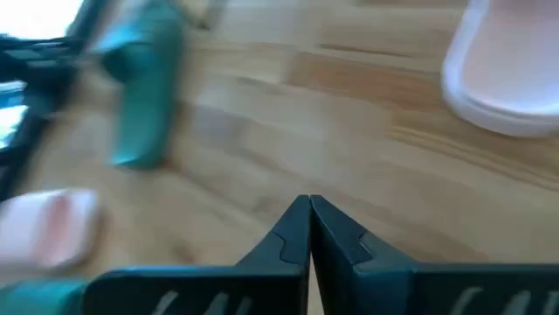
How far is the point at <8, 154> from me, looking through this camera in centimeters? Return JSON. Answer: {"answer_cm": 50.8}
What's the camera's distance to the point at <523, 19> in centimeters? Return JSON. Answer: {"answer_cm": 20.2}
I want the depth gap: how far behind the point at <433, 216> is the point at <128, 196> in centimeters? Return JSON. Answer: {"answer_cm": 16.8}
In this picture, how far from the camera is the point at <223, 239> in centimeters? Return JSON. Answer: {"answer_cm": 27.4}
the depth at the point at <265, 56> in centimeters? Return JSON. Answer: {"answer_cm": 31.5}
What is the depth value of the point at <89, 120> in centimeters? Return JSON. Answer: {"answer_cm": 47.0}
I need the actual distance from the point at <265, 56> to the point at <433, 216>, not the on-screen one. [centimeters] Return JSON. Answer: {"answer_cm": 23.1}
